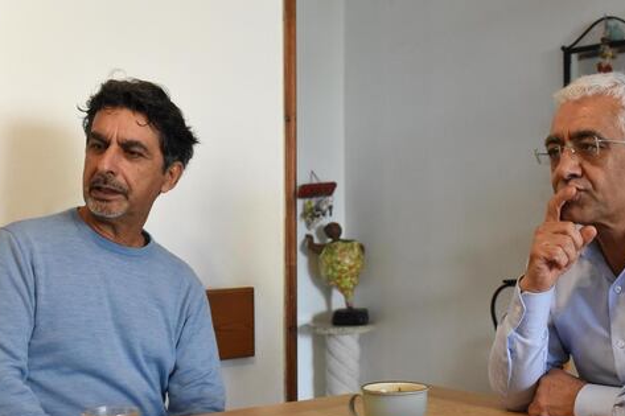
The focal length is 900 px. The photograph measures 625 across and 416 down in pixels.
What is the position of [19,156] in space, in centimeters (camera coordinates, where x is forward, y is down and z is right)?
(222, -12, -70)

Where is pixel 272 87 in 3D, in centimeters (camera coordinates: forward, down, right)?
(273, -36, -12)

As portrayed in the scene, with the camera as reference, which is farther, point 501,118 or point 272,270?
point 501,118

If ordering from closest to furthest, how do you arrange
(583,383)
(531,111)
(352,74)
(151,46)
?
(583,383) < (151,46) < (531,111) < (352,74)

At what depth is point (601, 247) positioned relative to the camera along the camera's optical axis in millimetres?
1816

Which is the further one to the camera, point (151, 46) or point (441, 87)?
point (441, 87)

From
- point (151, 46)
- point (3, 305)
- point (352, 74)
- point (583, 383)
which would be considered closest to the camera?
point (583, 383)

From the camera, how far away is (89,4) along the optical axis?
2337mm

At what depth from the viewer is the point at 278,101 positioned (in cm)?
273

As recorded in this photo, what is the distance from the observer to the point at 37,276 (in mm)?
1892

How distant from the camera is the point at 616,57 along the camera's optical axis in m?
3.25

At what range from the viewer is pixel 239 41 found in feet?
8.73

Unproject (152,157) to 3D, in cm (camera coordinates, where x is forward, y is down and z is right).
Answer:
(214, -12, -37)

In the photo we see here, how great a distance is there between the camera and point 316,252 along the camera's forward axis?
4230mm

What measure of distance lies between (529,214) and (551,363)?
1.86 meters

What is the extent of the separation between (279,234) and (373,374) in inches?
66.5

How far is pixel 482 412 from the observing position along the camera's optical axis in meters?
1.55

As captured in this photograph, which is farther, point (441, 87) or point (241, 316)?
point (441, 87)

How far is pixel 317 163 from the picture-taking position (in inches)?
169

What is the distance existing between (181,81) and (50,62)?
1.27 ft

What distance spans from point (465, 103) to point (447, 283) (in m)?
0.77

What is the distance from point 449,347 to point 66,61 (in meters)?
2.19

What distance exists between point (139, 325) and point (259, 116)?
907mm
